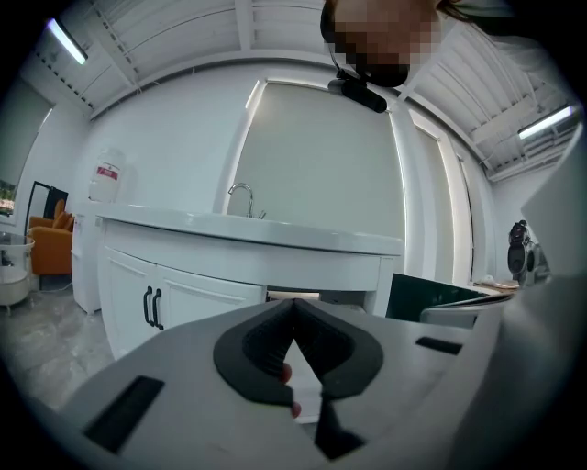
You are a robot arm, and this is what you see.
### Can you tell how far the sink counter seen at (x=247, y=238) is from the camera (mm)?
Its depth is about 275 mm.

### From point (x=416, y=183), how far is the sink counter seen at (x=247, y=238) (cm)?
It comes to 148.6 cm.

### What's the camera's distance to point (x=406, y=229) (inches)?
Roughly 41.4 in from the viewpoint.

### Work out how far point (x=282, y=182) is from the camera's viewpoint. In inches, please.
Estimated at 38.5 in.

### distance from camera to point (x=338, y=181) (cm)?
About 102.1 cm.

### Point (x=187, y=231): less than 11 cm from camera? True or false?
false

